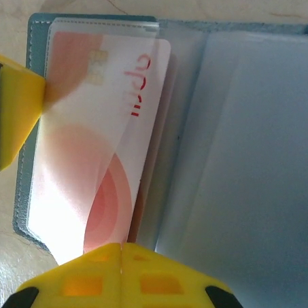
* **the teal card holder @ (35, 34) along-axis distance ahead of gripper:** 5.7 centimeters
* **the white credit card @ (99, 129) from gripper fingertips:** 4.5 centimeters
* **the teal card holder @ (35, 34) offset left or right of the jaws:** 3.6 centimeters to the left
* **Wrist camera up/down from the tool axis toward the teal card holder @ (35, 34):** up
